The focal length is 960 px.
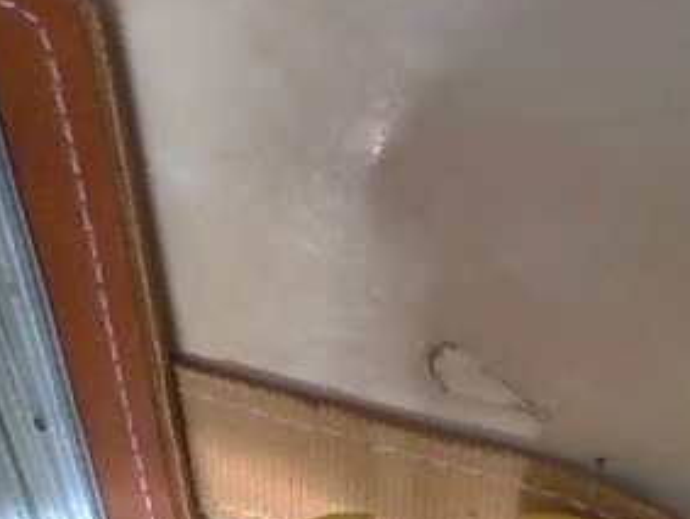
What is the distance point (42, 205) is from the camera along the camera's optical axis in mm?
91

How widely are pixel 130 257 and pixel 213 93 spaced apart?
0.019 meters

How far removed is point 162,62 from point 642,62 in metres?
0.041

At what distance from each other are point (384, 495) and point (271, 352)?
1.9 centimetres

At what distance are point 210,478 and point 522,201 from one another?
52 mm

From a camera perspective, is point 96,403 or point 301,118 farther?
point 96,403

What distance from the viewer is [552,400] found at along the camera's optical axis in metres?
0.086

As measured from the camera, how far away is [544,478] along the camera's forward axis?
90 millimetres

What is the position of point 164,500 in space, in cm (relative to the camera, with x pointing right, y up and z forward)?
(-1.9, -2.6, 10.9)

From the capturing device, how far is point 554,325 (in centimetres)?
8.1

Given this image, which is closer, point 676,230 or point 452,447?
point 676,230

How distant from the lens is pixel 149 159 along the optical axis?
90 millimetres

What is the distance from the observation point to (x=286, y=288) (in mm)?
91

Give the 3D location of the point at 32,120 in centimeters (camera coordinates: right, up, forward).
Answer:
(-2.7, 1.2, 8.7)

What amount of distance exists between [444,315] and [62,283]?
38mm

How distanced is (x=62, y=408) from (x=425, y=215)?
0.046 metres

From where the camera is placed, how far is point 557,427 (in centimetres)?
8.7

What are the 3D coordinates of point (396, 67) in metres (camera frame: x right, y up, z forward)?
(0.004, 0.015, 0.074)

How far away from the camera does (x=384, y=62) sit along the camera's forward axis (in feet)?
0.244

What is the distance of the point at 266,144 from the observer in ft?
0.273
